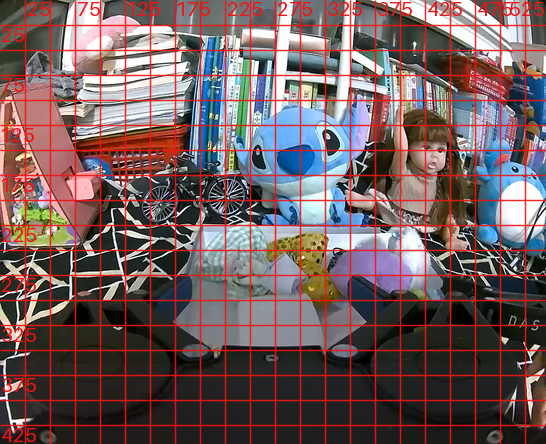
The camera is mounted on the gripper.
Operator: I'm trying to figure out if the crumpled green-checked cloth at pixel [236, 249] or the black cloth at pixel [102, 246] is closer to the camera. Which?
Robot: the crumpled green-checked cloth
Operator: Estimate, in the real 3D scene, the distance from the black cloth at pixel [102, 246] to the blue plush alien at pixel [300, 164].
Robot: 302 mm
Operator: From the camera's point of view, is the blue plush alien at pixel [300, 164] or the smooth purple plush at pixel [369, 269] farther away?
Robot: the blue plush alien
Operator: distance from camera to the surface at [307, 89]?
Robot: 418 mm
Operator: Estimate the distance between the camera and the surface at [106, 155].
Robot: 375 mm
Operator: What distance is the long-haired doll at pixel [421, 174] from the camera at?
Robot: 384 mm
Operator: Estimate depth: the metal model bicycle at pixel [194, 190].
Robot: 406 mm
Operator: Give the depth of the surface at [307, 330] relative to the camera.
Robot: 165 mm
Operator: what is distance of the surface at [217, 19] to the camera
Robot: 551 mm
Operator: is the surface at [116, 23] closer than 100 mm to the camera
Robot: no
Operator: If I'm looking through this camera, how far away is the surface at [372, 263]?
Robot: 230 mm
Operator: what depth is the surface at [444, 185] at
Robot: 378 mm
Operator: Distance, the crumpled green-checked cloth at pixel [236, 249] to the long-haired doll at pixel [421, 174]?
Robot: 340 mm
